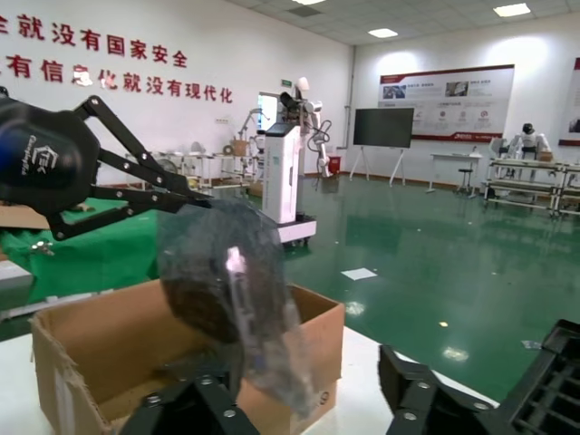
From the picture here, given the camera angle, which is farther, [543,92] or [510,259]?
[543,92]

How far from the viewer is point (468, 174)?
6.575m

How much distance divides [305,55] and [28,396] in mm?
7867

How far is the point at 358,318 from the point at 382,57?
670.8 cm

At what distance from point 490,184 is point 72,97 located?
23.030ft

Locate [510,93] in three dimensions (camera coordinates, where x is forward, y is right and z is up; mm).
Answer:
(6092, 3791, 2186)

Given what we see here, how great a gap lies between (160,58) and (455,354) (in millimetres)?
6242

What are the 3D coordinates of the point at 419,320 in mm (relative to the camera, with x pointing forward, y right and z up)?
(2228, 801, -633)

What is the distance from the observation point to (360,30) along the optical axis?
7089 mm

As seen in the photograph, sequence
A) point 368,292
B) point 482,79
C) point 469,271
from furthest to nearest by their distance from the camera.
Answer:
point 482,79, point 469,271, point 368,292

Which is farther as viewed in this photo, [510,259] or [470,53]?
[470,53]

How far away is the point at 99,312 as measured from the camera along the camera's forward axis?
0.475 metres

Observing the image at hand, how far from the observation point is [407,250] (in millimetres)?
3552

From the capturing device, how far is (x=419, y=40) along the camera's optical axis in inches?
275.03

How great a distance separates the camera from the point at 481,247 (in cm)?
374.5

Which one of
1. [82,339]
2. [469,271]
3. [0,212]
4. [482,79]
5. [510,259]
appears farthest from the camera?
[482,79]

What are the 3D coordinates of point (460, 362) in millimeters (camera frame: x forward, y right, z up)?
(1815, 870, -738)

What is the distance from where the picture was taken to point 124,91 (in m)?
5.817

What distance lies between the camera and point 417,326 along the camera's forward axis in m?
2.153

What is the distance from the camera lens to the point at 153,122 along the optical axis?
20.080 ft

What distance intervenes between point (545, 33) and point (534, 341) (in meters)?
5.947

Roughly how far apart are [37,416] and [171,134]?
249.64 inches

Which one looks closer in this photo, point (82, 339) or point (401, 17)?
point (82, 339)
